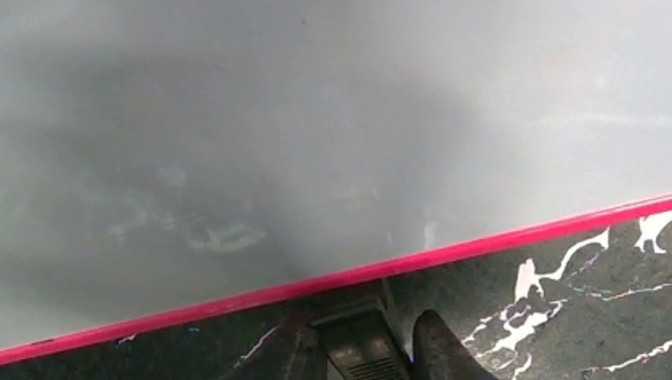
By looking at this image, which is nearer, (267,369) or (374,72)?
(267,369)

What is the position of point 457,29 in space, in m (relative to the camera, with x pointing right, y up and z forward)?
(0.025, 0.032, 0.141)

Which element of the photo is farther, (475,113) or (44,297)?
(44,297)

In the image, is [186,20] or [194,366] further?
[194,366]

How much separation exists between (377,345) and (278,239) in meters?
0.032

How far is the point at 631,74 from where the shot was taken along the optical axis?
0.449 ft

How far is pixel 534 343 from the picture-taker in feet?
0.529

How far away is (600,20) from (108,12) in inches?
3.94

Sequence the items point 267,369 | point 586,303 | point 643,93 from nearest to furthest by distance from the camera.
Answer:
point 267,369 < point 643,93 < point 586,303

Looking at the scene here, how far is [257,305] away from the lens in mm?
161

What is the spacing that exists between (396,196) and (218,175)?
0.039m

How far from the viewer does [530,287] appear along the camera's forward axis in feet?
0.518

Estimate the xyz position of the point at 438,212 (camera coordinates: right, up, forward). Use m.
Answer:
(0.022, -0.005, 0.149)

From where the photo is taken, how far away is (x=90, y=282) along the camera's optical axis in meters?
0.163

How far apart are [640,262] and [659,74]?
0.044 metres

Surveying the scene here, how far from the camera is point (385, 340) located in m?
0.145

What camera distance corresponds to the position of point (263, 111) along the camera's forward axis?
150 mm

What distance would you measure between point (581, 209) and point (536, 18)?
41 millimetres

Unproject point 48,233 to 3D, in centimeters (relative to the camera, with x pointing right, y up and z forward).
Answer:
(-6.5, -1.0, 16.1)

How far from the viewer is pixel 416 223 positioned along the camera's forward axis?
0.150 metres

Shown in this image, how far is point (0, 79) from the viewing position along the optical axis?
0.508 feet

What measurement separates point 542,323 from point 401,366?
1.44 inches

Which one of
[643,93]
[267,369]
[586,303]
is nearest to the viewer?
[267,369]
